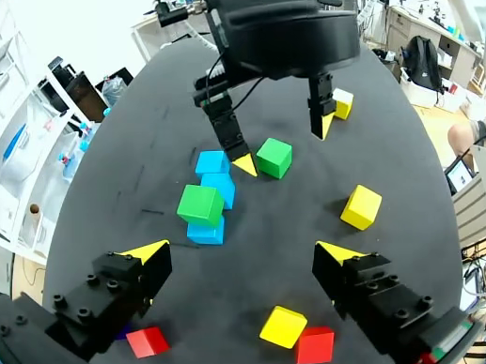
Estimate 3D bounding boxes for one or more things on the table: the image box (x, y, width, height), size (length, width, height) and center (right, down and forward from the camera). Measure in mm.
1. yellow cube: [340, 185, 42, 46]; [34, 33, 31]; [120, 30, 177] mm

